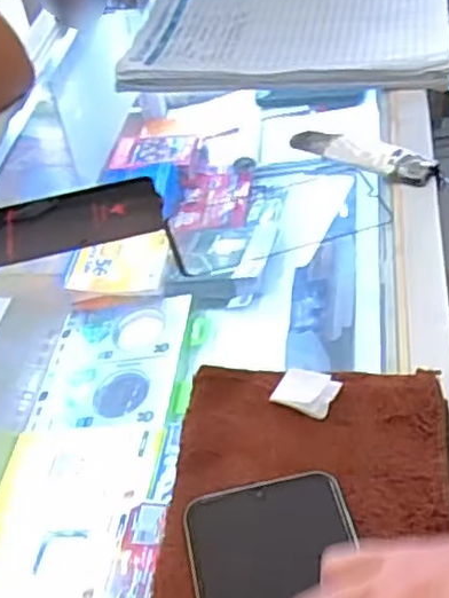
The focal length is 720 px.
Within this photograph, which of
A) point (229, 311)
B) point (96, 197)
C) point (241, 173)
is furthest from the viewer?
point (241, 173)

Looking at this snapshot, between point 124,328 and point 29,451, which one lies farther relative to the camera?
point 124,328

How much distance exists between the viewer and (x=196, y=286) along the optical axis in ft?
2.715

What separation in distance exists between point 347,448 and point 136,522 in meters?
0.288

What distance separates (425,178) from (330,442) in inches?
9.73

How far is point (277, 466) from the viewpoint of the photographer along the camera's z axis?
36.2cm

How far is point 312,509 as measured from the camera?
345 mm

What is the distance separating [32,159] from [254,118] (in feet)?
1.114

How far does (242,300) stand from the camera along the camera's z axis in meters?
0.820

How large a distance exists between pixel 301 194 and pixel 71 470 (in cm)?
45.6

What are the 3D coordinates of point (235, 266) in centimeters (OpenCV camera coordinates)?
(1.3, -3.8, 85.0)

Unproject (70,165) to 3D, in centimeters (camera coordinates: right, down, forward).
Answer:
(-23.6, -20.3, 112.2)

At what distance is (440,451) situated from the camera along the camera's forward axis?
356 mm

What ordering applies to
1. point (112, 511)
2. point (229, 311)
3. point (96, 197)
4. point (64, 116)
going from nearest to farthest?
point (96, 197) < point (112, 511) < point (229, 311) < point (64, 116)

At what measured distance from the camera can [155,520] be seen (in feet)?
1.948

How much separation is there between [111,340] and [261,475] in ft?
1.593

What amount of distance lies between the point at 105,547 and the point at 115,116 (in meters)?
0.716

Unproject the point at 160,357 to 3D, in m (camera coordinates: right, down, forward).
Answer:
(-0.068, 0.063, 0.764)

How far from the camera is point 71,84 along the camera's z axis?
106.9 cm

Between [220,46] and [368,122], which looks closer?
[220,46]

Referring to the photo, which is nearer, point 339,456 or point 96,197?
point 339,456

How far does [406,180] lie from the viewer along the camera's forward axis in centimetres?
53.3

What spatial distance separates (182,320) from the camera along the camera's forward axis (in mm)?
800
